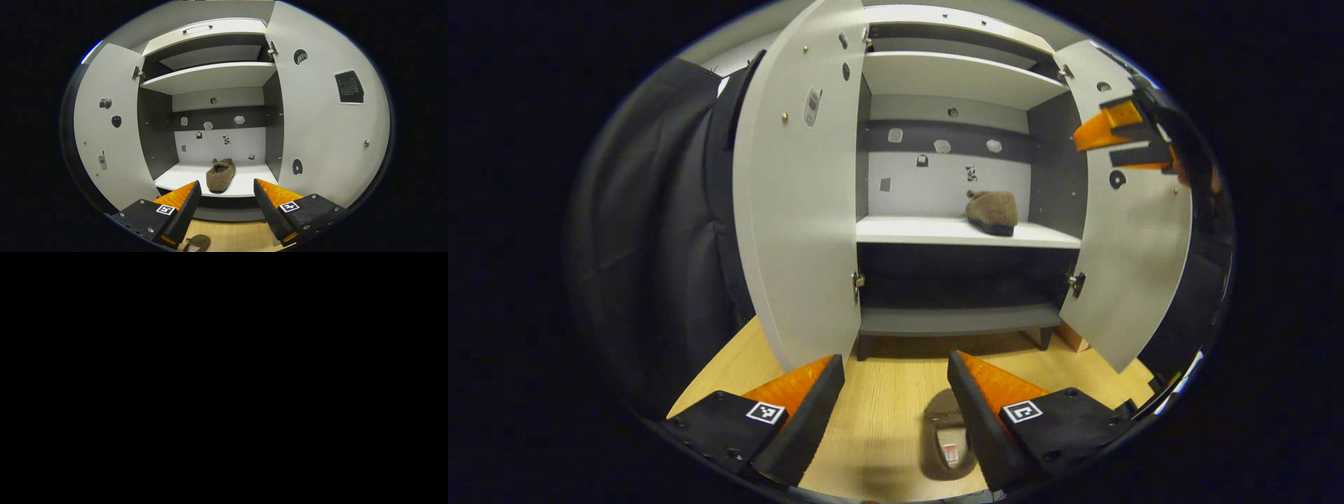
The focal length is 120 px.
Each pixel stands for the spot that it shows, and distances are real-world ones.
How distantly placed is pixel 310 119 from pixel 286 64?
16.5 cm

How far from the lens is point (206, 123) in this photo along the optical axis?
584mm

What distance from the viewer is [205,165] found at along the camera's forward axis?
1.890 feet

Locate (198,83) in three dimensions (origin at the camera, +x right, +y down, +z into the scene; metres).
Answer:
(-0.115, -0.224, 0.443)

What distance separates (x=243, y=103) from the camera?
21.90 inches

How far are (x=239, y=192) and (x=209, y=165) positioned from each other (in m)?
0.284

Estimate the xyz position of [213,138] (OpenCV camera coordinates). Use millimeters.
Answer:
(-56, 58, 590)

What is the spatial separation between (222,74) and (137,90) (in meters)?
0.339

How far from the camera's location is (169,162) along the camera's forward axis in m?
0.521

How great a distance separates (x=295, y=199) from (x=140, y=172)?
1.494ft

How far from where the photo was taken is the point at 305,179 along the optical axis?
15.6 centimetres

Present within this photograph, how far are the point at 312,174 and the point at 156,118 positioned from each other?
1.927 feet

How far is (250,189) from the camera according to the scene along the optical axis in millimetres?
333

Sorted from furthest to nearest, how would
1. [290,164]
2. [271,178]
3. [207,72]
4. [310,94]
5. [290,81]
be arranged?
[271,178], [207,72], [290,164], [290,81], [310,94]

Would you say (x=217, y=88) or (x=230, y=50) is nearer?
(x=230, y=50)

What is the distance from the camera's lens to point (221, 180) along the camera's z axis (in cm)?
32.8

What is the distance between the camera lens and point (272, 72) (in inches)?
12.89

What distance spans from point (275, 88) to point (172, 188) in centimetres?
57.3

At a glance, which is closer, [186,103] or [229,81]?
[229,81]

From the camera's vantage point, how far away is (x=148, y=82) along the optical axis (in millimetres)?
322

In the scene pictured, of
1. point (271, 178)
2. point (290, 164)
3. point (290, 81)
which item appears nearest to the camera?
point (290, 81)

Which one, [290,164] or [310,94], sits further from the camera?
[290,164]

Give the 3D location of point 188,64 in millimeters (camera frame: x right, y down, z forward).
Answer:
(-211, -420, 519)
